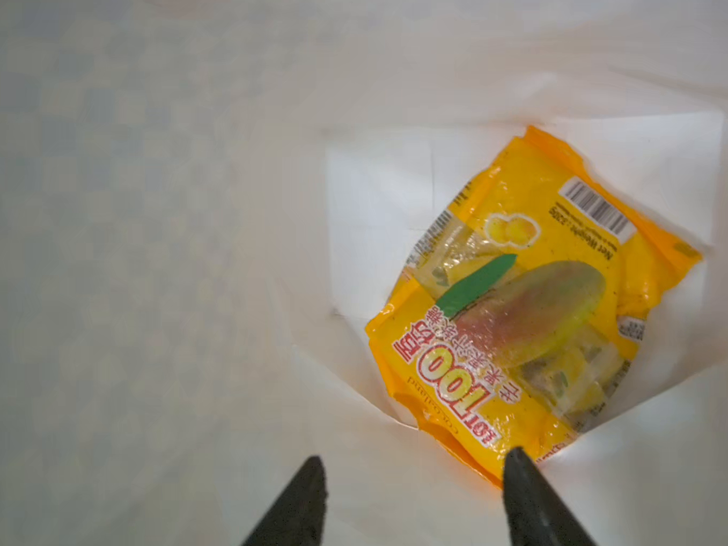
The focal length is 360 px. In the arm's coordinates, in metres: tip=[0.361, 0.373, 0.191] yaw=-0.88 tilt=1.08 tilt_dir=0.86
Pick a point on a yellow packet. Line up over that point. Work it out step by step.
Yellow packet: at (506, 332)
Spot straight below the gripper: (494, 495)
Error right in the image ≈ 0.021 m
Error up in the image ≈ 0.073 m
Image right, in the arm's axes = (cos(yaw), sin(yaw)) = (cos(-0.88), sin(-0.88)) = (0.637, -0.771)
Image up, in the arm's axes = (-sin(yaw), cos(yaw)) = (0.771, 0.637)
Move = error right × image right + error up × image up = 0.021 × (0.637, -0.771) + 0.073 × (0.771, 0.637) = (0.070, 0.030) m
New position = tip + move = (0.361, 0.373) + (0.070, 0.030) = (0.431, 0.403) m
Length of the move = √(0.070² + 0.030²) = 0.076 m
Lined up before moving (within 0.02 m)? 0.076 ≥ 0.02, so no
